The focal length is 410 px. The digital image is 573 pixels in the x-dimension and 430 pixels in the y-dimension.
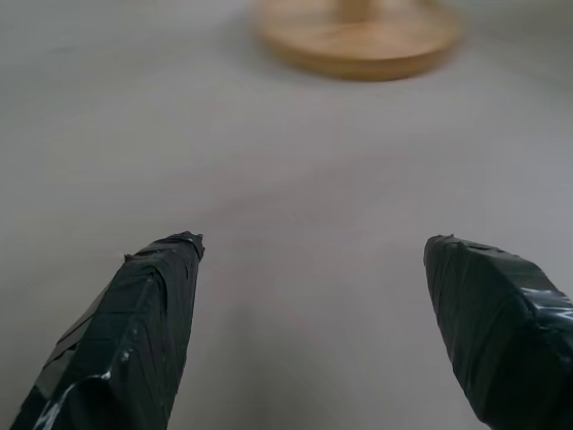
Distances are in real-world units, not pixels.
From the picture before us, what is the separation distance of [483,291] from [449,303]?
1.4cm

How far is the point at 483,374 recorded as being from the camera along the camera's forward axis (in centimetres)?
7.4

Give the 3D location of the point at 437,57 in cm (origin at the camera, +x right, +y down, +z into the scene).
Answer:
(9.4, -9.8, 25.4)

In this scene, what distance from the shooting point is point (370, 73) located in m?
0.243

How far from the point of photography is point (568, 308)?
63mm

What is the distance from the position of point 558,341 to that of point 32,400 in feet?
0.247

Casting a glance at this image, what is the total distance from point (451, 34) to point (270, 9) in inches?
4.69

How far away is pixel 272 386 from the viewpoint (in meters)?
0.091

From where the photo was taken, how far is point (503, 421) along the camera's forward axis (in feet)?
0.228

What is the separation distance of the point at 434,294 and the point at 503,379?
0.029 meters

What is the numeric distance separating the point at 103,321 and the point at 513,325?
65mm

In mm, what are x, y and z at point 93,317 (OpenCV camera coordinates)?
(-30, 16, 61)

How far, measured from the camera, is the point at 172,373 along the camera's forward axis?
7.6cm

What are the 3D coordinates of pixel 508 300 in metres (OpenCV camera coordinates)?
(0.037, 0.014, 0.068)

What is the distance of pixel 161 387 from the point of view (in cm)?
7.1

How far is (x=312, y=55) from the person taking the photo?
0.241 metres

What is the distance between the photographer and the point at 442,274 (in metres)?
0.094
